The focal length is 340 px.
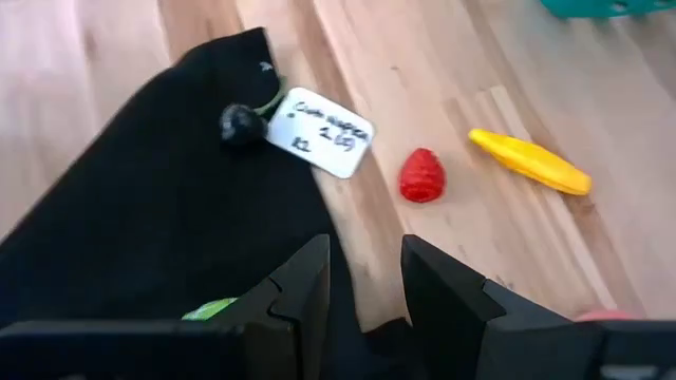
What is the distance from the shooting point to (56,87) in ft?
0.60

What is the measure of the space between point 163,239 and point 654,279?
244 mm

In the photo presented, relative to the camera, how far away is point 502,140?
0.18 meters

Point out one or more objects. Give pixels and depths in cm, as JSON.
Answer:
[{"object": "red strawberry", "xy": [423, 175], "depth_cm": 16.3}, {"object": "white tag", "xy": [319, 131], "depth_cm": 18.1}]

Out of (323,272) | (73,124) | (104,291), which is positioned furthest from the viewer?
(73,124)

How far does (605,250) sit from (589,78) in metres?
0.10

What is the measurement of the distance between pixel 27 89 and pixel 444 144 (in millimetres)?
226

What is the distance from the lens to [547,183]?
0.17 meters

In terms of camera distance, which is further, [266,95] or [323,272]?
[266,95]

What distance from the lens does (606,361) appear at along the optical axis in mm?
37

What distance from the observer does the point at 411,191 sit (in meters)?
0.17

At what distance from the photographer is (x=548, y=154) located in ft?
0.57

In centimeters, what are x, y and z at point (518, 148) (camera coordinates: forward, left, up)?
(17.5, -9.2, 2.3)

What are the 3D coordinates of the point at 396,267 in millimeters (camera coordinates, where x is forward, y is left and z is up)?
(169, -28, -37)

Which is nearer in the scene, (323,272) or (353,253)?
(323,272)

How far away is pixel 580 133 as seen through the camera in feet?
0.64

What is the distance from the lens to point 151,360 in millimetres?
36

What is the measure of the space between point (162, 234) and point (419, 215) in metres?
0.12
